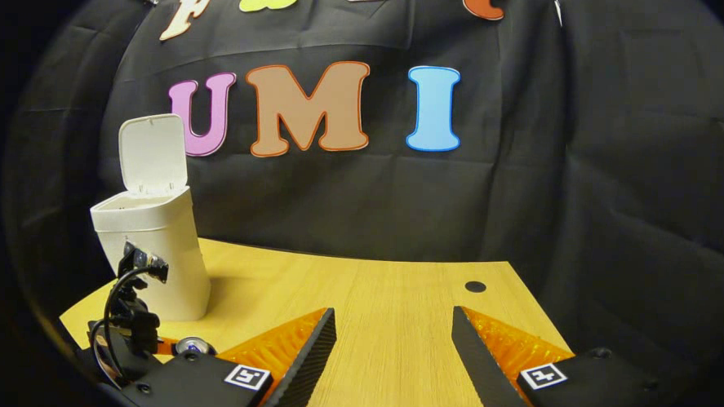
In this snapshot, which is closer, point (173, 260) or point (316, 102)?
point (173, 260)

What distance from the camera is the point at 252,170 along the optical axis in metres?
0.768

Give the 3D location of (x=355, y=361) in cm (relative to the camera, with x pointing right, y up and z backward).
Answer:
(-1.7, -27.4, -34.6)

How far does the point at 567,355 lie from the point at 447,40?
0.843 m

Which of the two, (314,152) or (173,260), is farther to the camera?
(314,152)

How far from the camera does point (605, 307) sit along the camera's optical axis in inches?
19.69

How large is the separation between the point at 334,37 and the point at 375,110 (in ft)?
0.981

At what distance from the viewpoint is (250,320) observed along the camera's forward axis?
436mm

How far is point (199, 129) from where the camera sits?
0.758 metres

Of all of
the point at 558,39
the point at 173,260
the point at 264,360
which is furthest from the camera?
the point at 558,39

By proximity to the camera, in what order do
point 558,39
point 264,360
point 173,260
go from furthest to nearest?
point 558,39 > point 173,260 > point 264,360

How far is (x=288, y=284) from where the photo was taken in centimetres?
58.0

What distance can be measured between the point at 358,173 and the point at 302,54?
1.468 ft

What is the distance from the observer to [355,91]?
2.245 ft

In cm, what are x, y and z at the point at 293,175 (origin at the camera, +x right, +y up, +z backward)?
(-19.9, 9.3, -76.0)

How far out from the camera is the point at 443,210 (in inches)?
29.16

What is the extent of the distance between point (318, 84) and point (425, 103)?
305mm

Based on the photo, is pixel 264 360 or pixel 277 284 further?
pixel 277 284

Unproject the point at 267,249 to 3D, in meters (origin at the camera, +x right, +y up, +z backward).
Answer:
(-0.293, -0.154, -0.780)

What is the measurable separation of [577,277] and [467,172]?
540 millimetres

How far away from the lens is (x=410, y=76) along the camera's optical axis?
0.660 metres

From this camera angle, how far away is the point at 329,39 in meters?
0.651

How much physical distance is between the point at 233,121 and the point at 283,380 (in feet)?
2.777
